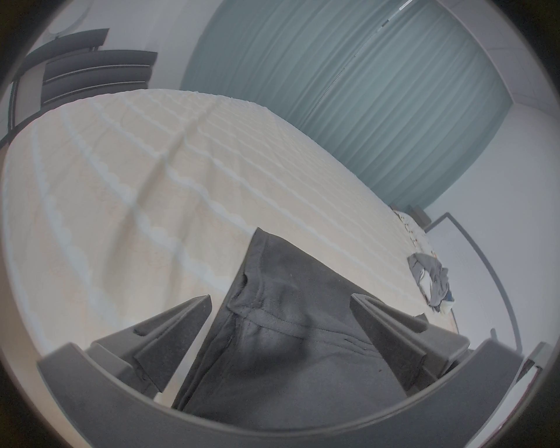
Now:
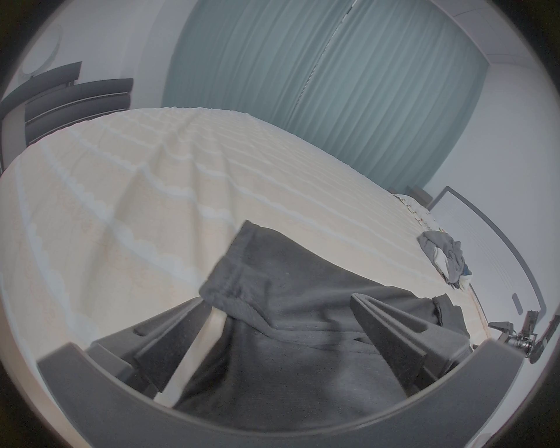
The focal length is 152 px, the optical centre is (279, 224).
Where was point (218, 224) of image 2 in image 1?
[232, 222]
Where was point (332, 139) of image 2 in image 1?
[344, 147]
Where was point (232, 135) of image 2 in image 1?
[250, 131]
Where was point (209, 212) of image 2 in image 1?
[225, 210]
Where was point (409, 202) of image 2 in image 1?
[407, 221]
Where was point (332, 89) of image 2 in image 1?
[352, 98]
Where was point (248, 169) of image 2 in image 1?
[262, 171]
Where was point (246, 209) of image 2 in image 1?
[256, 212]
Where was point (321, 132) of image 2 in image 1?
[334, 138]
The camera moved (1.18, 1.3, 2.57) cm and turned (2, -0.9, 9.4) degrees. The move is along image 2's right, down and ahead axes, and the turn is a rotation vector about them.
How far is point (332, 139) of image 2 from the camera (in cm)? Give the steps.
Same point in image 1: (344, 147)
Lens distortion: too large to triangulate
Depth: about 132.8 cm
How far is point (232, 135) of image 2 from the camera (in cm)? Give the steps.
Same point in image 1: (250, 131)
Lens distortion: too large to triangulate
Depth: about 40.9 cm
